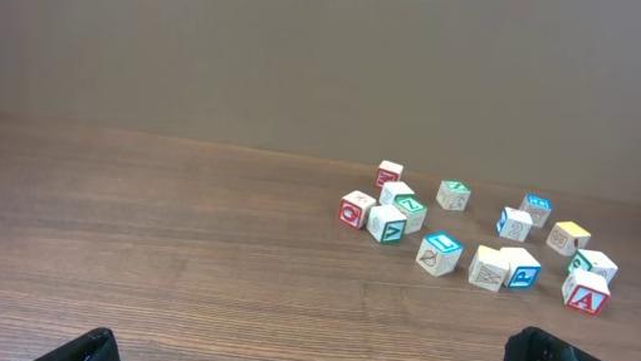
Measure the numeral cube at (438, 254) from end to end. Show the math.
Physical size ≈ 4.1 cm
Endpoints: (430, 271), (448, 235)
Size in the image = √((448 − 430)² + (271 − 235)²) = 40 px
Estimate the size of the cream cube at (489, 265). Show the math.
Physical size ≈ 3.8 cm
Endpoints: (482, 286), (495, 251)
Size in the image = √((495 − 482)² + (286 − 251)²) = 37 px
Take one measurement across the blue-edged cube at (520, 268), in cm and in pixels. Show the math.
Physical size ≈ 4.0 cm
Endpoints: (520, 248), (520, 287)
Size in the image = 287 − 248 = 39 px
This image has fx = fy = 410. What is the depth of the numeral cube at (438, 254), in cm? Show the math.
Distance = focal length × physical size ÷ size in the image = 410 × 4.1 ÷ 40 = 42.0 cm
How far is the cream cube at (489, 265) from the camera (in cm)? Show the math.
Distance = focal length × physical size ÷ size in the image = 410 × 3.8 ÷ 37 = 42.1 cm
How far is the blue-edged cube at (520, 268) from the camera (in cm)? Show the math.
Distance = focal length × physical size ÷ size in the image = 410 × 4.0 ÷ 39 = 42.1 cm
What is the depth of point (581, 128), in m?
0.615
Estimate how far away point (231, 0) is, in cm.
51.6
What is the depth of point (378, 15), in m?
0.529
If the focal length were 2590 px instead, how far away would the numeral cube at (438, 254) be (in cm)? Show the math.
Distance = focal length × physical size ÷ size in the image = 2590 × 4.1 ÷ 40 = 265.5 cm
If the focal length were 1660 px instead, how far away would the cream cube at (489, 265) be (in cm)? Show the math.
Distance = focal length × physical size ÷ size in the image = 1660 × 3.8 ÷ 37 = 170.5 cm
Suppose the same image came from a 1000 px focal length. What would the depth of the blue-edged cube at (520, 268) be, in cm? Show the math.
Distance = focal length × physical size ÷ size in the image = 1000 × 4.0 ÷ 39 = 102.6 cm
